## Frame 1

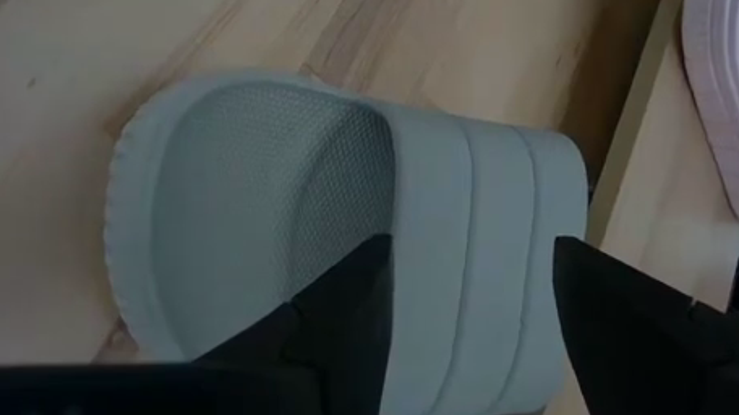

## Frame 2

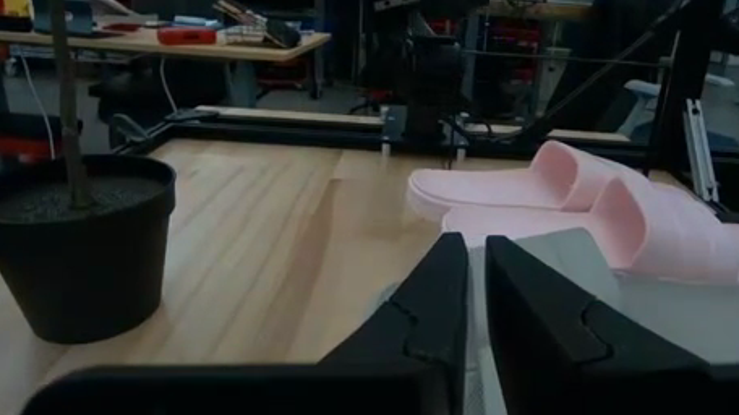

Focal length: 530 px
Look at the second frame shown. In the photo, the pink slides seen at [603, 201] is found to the right of the gripper.
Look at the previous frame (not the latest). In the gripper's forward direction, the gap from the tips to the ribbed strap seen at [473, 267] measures 3.4 cm.
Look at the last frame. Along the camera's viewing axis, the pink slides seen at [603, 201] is 40.9 cm out.
